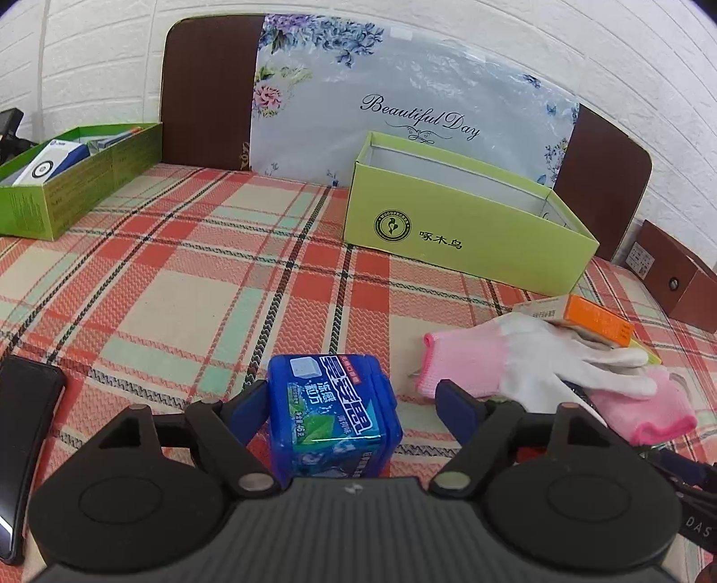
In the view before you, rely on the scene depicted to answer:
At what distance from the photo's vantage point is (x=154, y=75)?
0.380m

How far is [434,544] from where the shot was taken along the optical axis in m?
0.044

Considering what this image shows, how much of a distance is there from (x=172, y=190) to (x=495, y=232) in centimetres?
39.9

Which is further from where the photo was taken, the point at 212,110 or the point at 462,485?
the point at 212,110

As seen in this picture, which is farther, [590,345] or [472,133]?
[472,133]

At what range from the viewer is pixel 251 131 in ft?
1.423

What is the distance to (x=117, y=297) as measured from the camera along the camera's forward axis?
22.5 cm

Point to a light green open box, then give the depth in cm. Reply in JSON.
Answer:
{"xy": [466, 233], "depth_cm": 31.6}

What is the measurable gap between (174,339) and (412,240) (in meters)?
0.238

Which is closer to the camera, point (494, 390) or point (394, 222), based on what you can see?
point (494, 390)

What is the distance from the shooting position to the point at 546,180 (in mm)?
447

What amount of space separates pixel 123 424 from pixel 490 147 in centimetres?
51.8

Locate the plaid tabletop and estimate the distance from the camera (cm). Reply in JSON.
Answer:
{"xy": [179, 277], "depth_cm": 26.0}

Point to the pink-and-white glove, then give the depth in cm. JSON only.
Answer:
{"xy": [538, 358], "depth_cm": 17.4}

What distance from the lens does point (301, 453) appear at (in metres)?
0.124

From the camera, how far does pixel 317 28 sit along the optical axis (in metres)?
0.336

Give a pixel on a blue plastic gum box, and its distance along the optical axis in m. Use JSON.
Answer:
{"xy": [334, 414], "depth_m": 0.139}

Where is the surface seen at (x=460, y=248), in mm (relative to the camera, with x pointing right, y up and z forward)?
(111, 57, 328)

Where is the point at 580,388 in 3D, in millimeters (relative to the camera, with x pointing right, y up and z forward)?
(139, -52, 164)

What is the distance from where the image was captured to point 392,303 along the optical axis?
11.31 inches

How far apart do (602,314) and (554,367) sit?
64 millimetres
